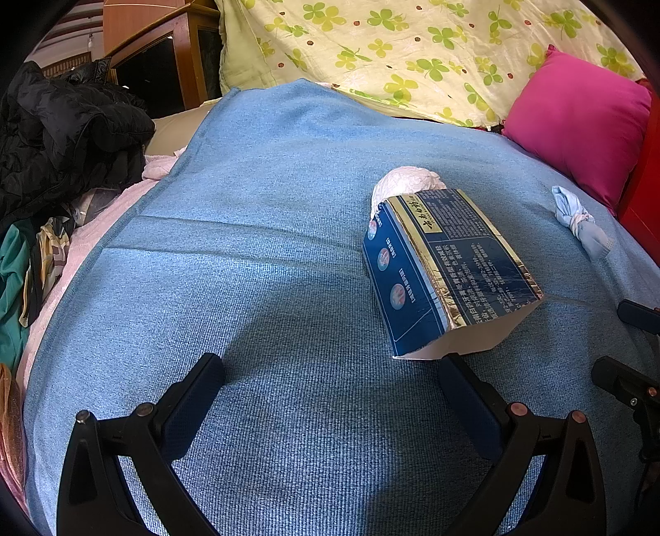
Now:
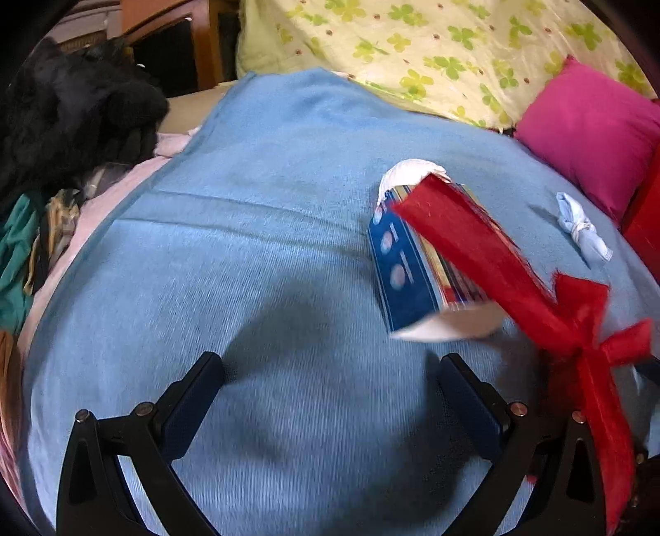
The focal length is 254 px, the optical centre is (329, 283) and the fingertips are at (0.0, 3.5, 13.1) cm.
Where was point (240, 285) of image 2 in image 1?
[234, 312]
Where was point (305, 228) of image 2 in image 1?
[297, 247]
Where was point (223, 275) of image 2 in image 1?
[215, 303]
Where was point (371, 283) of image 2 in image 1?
[369, 300]
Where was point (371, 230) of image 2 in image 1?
[366, 245]
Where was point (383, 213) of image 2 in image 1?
[377, 228]
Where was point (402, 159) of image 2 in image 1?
[394, 167]
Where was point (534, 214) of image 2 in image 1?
[530, 211]
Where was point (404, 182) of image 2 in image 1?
[397, 192]
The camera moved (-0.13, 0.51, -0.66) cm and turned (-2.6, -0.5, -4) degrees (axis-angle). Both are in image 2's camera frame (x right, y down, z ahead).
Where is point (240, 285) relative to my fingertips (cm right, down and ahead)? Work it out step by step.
Same point in image 1: (234, 312)
Lens distortion: small
Corrected for the turn = (234, 312) rotated by (2.6, 0.5, 4) degrees = (235, 294)
Disparity in y = 294 - 285 = 9 px, too small to triangulate
Depth ~ 13.6 cm
Right of the camera ~ -5.0 cm
Down from the camera ~ 0.2 cm
From the fingertips = (right, down, depth) - fingertips = (-5.0, 0.2, 13.6) - (0.0, 3.5, 13.1) = (-5.0, -3.3, 0.5) cm
Is that point where the fingertips would close? no
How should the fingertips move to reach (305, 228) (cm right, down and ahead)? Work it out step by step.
Same point in image 1: (297, 247)
Lens distortion: small
Corrected for the turn = (297, 247) rotated by (2.6, 0.5, 4) degrees = (302, 233)
Disparity in y = 233 - 228 = 5 px, too small to triangulate
Depth ~ 16.6 cm
Right of the camera = (x - centre x) * depth / focal length = (305 - 329) * 16.6 / 254 = -1.6 cm
Down from the camera = (y - centre y) * depth / focal length = (228 - 283) * 16.6 / 254 = -3.6 cm
From the fingertips = (right, down, depth) - fingertips = (-1.6, -3.6, 16.6) - (0.0, 3.5, 13.1) = (-1.6, -7.1, 3.5) cm
Is that point where the fingertips would close? no
